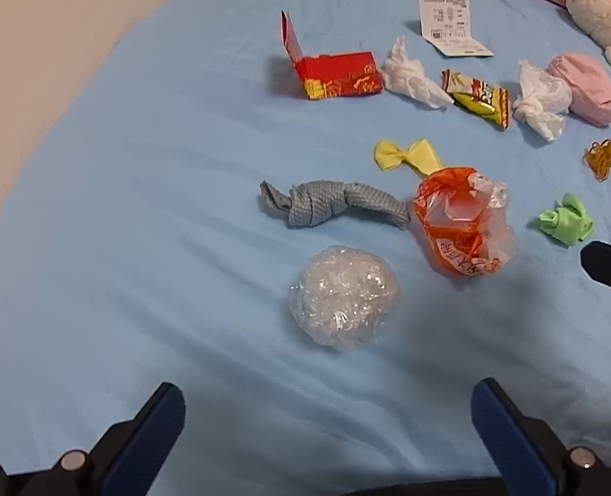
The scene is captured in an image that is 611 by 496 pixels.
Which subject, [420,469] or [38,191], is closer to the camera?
[420,469]

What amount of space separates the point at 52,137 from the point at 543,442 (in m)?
0.640

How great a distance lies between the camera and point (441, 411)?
0.796ft

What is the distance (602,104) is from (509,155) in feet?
0.586

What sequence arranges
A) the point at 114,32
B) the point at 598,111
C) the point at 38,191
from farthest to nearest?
the point at 114,32 > the point at 38,191 > the point at 598,111

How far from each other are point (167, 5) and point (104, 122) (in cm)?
34.6

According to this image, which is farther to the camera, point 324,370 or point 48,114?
point 48,114

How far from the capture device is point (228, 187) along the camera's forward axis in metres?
0.344

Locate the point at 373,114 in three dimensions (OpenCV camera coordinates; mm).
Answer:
(72, -147, 365)

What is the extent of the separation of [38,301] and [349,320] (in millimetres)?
353

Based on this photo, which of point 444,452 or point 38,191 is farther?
point 38,191

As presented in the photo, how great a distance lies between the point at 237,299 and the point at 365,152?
0.189 m

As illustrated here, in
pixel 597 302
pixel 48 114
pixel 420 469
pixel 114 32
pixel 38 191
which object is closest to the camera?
pixel 420 469

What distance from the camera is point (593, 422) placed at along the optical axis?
0.216 m

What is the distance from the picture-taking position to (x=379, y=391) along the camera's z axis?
25.5cm

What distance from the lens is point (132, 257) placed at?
12.82 inches

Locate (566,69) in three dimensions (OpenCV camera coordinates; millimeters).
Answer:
(323, -242, 318)

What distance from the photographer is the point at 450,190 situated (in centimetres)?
27.0

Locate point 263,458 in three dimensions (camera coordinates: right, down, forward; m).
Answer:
(-0.036, 0.164, 0.243)

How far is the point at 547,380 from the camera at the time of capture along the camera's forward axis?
9.43 inches

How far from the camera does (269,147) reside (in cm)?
35.9

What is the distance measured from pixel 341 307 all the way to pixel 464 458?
0.162 metres

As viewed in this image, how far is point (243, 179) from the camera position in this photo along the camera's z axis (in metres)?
0.346
